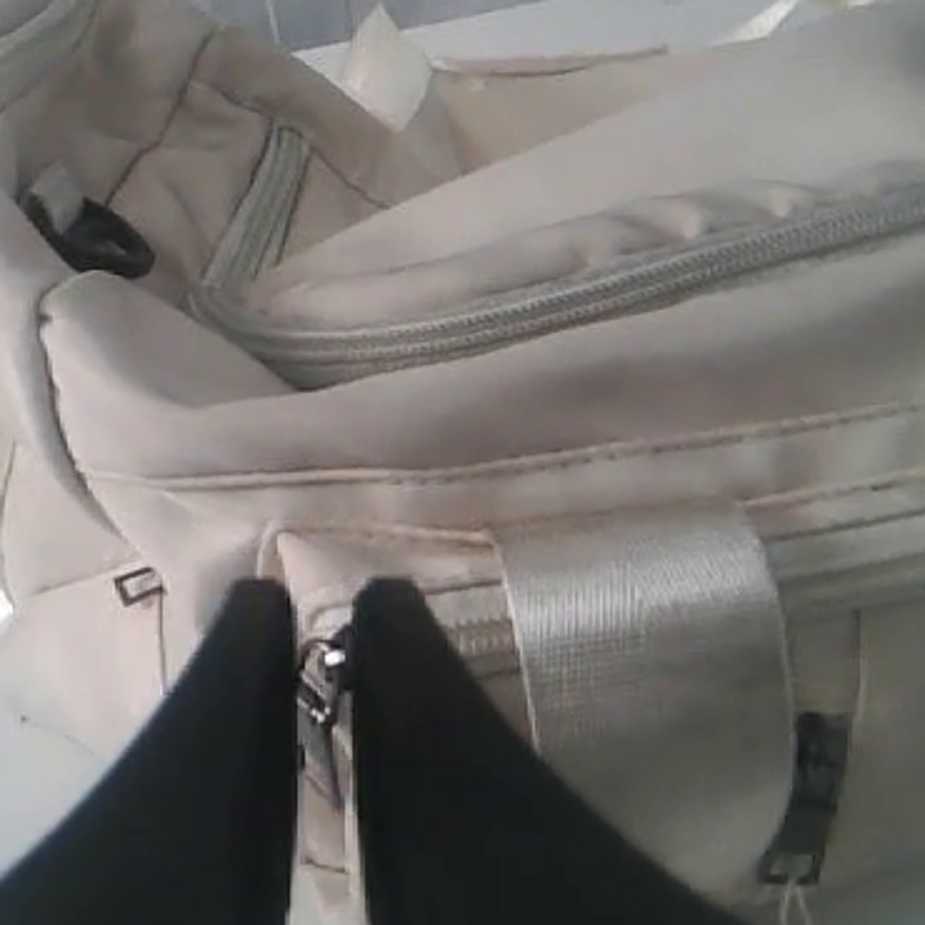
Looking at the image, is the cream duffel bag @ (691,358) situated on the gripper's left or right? right
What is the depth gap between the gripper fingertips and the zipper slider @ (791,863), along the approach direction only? 2.6 in
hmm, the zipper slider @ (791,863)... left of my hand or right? right
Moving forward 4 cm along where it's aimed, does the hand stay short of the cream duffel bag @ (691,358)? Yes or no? yes
